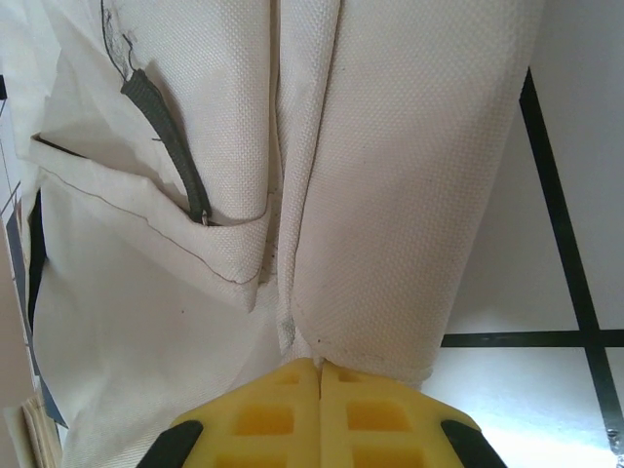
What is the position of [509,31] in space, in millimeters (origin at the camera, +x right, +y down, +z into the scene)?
(32, -34, 62)

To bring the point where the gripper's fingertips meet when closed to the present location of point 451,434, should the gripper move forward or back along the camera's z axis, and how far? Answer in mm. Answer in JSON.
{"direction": "back", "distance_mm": 34}

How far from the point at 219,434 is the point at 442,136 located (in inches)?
2.51

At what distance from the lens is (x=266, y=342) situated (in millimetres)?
139

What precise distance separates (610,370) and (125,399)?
22.9cm

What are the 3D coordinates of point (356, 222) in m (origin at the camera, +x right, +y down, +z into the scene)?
(0.010, -0.003, 0.084)

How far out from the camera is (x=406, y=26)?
0.245ft

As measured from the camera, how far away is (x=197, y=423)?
0.063 meters

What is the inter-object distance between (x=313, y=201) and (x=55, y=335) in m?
0.266

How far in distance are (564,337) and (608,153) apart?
0.141 ft

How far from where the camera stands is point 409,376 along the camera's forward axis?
8.1cm

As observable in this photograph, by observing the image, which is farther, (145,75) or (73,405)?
(73,405)

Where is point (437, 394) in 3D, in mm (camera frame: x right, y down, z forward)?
(38, 47, 115)

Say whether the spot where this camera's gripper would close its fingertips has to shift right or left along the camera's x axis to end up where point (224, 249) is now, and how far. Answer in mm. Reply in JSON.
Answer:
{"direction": "left", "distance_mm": 30}

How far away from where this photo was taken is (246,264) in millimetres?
123

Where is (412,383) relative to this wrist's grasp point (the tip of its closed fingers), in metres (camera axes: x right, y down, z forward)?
(0.020, -0.003, -0.010)

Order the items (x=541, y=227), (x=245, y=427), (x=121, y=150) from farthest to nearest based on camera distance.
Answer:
(x=121, y=150) → (x=541, y=227) → (x=245, y=427)

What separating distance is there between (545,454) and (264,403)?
7.7 centimetres

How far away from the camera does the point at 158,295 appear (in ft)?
0.634

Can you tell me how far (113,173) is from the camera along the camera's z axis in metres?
0.185

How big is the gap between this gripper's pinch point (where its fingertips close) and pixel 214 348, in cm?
8.4

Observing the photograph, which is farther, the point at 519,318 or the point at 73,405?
the point at 73,405

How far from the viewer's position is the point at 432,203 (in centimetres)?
7.3

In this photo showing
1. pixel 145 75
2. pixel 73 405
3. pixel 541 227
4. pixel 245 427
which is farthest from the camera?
pixel 73 405

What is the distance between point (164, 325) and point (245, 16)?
0.147 metres

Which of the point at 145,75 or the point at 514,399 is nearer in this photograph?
the point at 514,399

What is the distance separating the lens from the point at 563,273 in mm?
89
